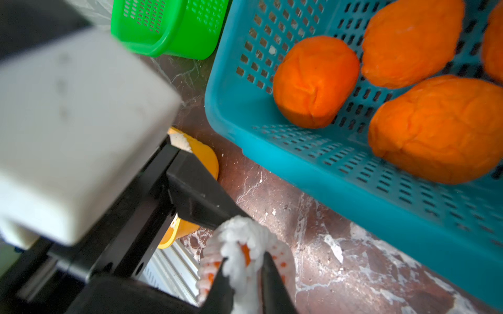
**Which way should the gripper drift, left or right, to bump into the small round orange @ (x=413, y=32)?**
right

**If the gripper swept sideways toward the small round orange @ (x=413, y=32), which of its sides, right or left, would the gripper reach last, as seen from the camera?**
right

